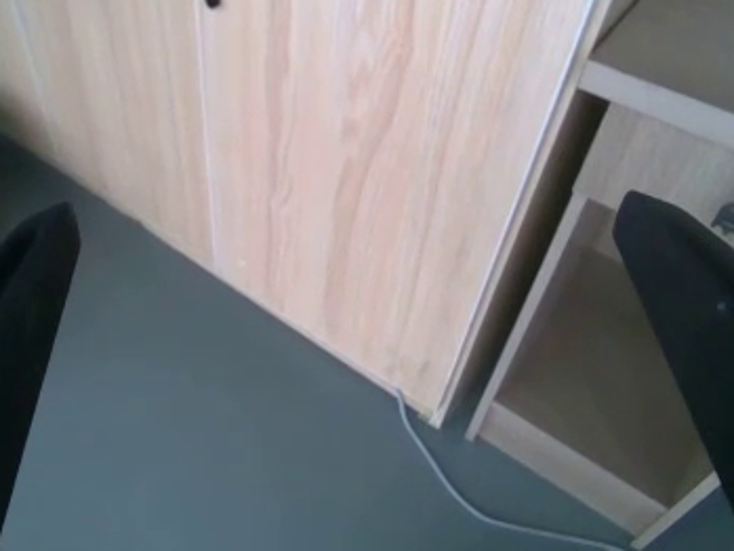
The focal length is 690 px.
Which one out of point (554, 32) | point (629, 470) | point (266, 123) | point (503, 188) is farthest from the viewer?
point (629, 470)

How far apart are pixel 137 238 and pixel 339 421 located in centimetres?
48.0

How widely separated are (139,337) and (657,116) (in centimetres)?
80.7

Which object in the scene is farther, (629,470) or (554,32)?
(629,470)

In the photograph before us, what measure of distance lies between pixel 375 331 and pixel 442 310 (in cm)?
13.1

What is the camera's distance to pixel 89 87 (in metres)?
0.973

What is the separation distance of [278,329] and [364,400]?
181mm

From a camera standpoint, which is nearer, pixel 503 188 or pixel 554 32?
pixel 554 32

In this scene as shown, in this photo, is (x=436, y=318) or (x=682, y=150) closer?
(x=682, y=150)

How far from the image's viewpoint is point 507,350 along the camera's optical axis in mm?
892

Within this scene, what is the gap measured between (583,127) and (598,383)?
1.545ft

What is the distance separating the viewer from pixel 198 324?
109.8cm

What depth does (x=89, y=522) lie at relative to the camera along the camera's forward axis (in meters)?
0.908

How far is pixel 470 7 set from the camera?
1.982 ft

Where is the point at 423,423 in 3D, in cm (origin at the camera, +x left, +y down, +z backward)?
(-8.0, 22.5, -106.7)

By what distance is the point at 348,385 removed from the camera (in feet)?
3.535

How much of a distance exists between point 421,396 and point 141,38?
0.622m

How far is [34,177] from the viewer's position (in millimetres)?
1219

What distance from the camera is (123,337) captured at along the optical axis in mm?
1069

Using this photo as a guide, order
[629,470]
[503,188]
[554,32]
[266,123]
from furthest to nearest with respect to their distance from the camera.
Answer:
[629,470], [266,123], [503,188], [554,32]

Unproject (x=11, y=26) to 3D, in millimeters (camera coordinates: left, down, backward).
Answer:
(549, -385, -985)

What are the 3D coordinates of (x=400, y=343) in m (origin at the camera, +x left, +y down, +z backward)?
(-0.041, 0.094, -0.953)

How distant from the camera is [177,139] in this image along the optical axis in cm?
93.4
